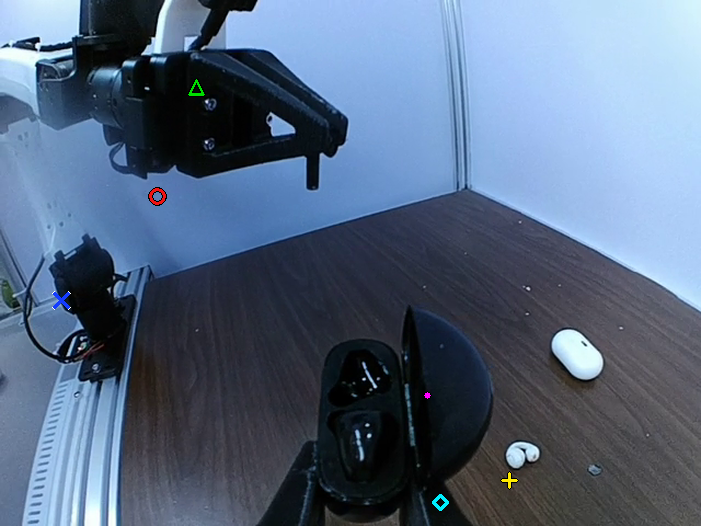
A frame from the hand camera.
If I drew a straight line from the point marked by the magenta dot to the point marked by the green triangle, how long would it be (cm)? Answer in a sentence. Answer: My estimate is 16.6 cm.
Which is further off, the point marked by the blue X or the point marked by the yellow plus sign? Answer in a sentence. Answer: The farther one is the point marked by the blue X.
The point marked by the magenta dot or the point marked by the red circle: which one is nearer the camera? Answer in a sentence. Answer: The point marked by the magenta dot is in front.
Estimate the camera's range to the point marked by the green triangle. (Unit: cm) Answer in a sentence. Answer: Its depth is about 15.5 cm.
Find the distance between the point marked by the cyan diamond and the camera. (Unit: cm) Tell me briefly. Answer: Somewhere near 6.2 cm.
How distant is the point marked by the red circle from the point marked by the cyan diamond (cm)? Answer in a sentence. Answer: I get 70.0 cm.
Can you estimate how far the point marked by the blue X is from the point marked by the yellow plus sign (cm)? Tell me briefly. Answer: About 55.5 cm, straight-line.
